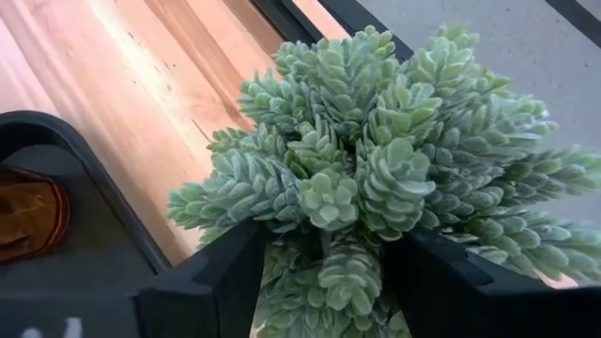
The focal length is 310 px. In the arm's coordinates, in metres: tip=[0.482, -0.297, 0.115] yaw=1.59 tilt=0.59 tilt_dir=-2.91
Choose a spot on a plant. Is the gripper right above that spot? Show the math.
Plant: at (391, 146)
Going straight down, the gripper lands at: (327, 223)
Gap right in the picture ≈ 0.018 m
Gap up in the picture ≈ 0.020 m
Picture right, in the arm's axes = (cos(yaw), sin(yaw)) = (cos(1.59), sin(1.59)) = (-0.019, 1.000)
Picture up, in the arm's axes = (-sin(yaw), cos(yaw)) = (-1.000, -0.019)
Move = gap right × picture right + gap up × picture up = 0.018 × (-0.019, 1.000) + 0.020 × (-1.000, -0.019) = (-0.020, 0.018) m
Goal = tip + move = (0.482, -0.297) + (-0.020, 0.018) = (0.462, -0.279) m
Distance to move = √((-0.020)² + 0.018²) = 0.027 m
Lined up (within 0.02 m)? 0.027 ≥ 0.02, so no
